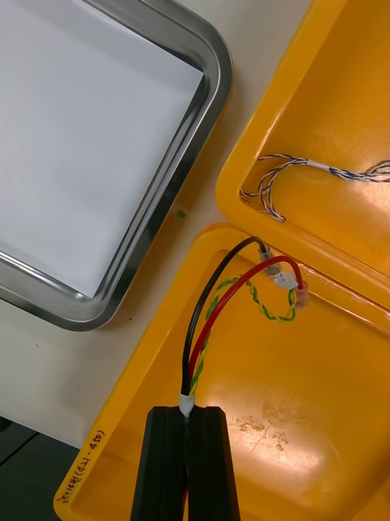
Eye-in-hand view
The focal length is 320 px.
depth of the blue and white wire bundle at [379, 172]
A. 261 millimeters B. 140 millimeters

A. 261 millimeters

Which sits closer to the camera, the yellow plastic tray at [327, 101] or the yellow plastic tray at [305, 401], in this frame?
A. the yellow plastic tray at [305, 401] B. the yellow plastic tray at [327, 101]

B. the yellow plastic tray at [327, 101]

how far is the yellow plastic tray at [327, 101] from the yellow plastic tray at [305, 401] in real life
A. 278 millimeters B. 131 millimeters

A. 278 millimeters

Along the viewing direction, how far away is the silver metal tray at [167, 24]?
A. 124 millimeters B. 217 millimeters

B. 217 millimeters

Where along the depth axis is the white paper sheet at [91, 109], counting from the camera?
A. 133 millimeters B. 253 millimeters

B. 253 millimeters

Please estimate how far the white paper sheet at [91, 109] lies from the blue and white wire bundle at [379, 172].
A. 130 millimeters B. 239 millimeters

B. 239 millimeters

